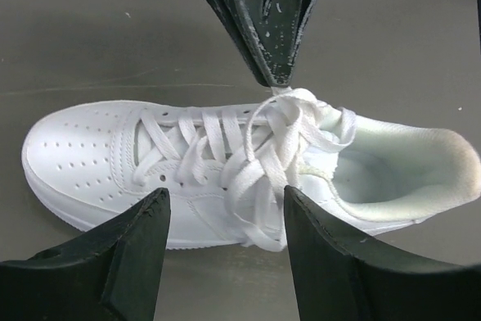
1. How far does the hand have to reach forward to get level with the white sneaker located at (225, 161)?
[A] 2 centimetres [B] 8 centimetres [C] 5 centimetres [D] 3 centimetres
[D] 3 centimetres
